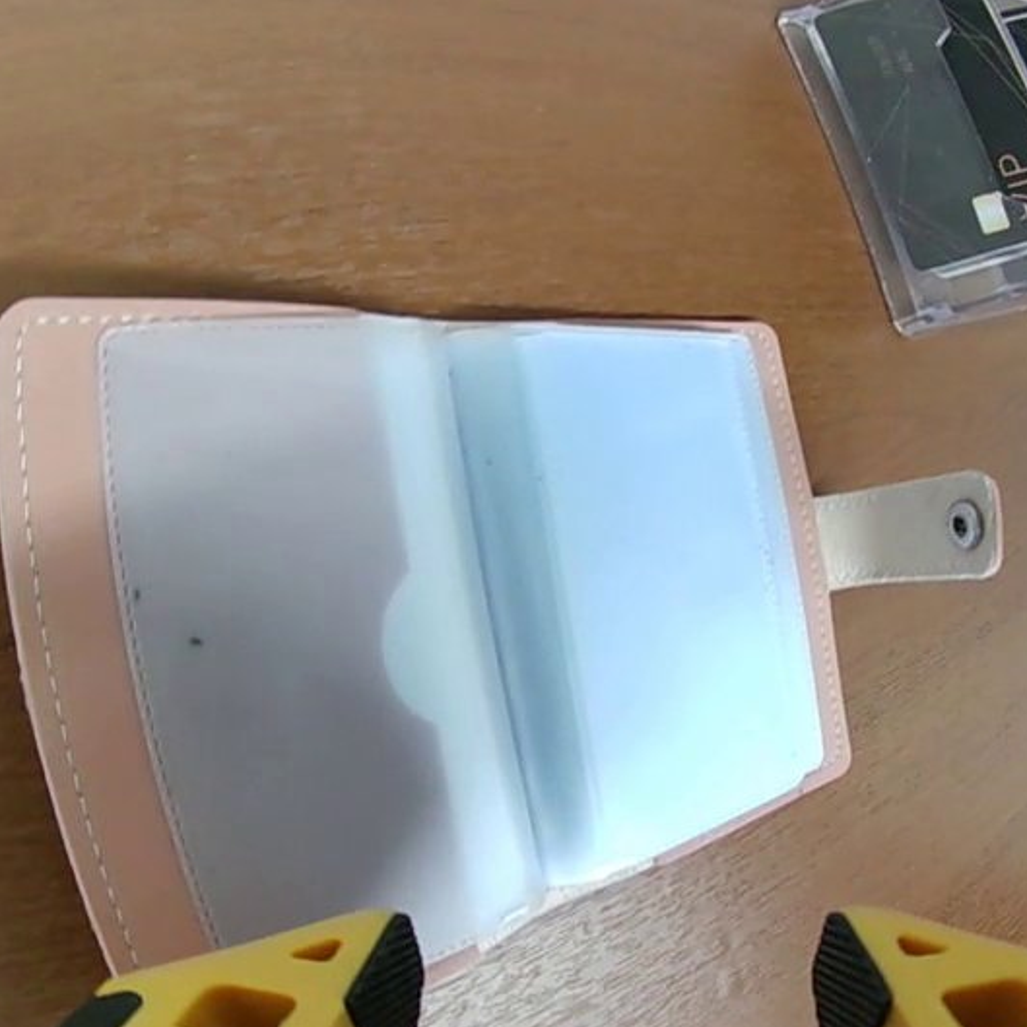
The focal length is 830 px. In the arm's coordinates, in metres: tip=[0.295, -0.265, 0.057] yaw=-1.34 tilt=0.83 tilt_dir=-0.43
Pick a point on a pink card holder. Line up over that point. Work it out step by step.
Pink card holder: at (398, 612)
Where the gripper would land: (507, 865)
Offset right in the picture ~ -0.018 m
Offset up in the picture ~ 0.040 m
Picture right, in the arm's axes = (cos(yaw), sin(yaw)) = (cos(-1.34), sin(-1.34)) = (0.229, -0.973)
Picture up, in the arm's axes = (-sin(yaw), cos(yaw)) = (0.973, 0.229)
Move = offset right * picture right + offset up * picture up = -0.018 * (0.229, -0.973) + 0.040 * (0.973, 0.229) = (0.035, 0.027) m
Target = tip + move = (0.295, -0.265) + (0.035, 0.027) = (0.330, -0.238) m
Distance to move = sqrt(0.035**2 + 0.027**2) = 0.044 m
Lined up before the move (within 0.02 m)? 0.044 >= 0.02, so no
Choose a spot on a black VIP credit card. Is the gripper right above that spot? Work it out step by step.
Black VIP credit card: at (921, 140)
Where the gripper would land: (507, 865)
Offset right in the picture ~ 0.110 m
Offset up in the picture ~ 0.170 m
Picture right, in the arm's axes = (cos(yaw), sin(yaw)) = (cos(-1.34), sin(-1.34)) = (0.229, -0.973)
Picture up, in the arm's axes = (-sin(yaw), cos(yaw)) = (0.973, 0.229)
Move = offset right * picture right + offset up * picture up = 0.110 * (0.229, -0.973) + 0.170 * (0.973, 0.229) = (0.191, -0.068) m
Target = tip + move = (0.295, -0.265) + (0.191, -0.068) = (0.486, -0.333) m
Distance to move = sqrt(0.191**2 + (-0.068)**2) = 0.203 m
Lined up (within 0.02 m)? 0.203 >= 0.02, so no
